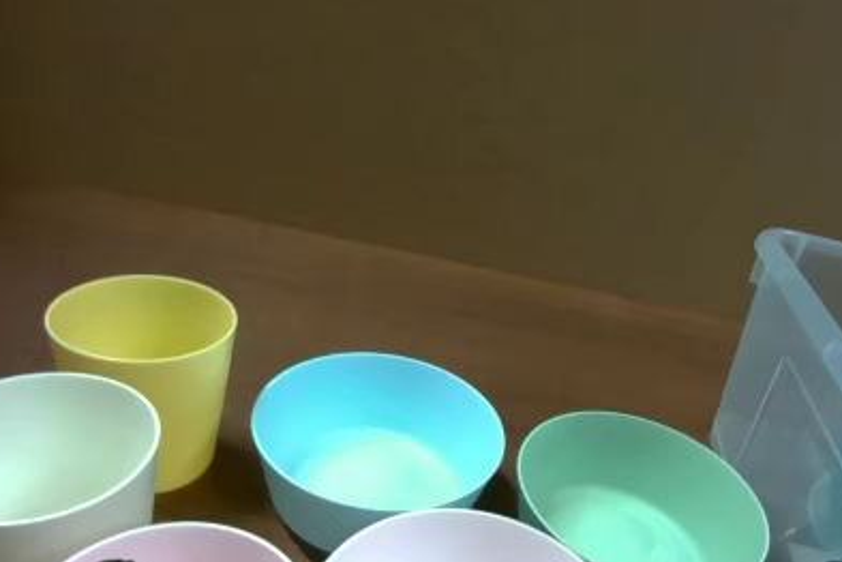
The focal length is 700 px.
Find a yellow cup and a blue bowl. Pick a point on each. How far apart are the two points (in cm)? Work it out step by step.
Yellow cup: at (140, 327), depth ≈ 33.4 cm
Blue bowl: at (378, 432), depth ≈ 38.8 cm
Offset across the image ≈ 12.1 cm
Depth offset = 38.8 - 33.4 = 5.4 cm
Straight-line distance = sqrt(offset across the image^2 + depth offset^2) = sqrt(12.1^2 + 5.4^2) = 13.3 cm
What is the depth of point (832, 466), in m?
0.29
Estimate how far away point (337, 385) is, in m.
0.37
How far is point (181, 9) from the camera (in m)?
0.54
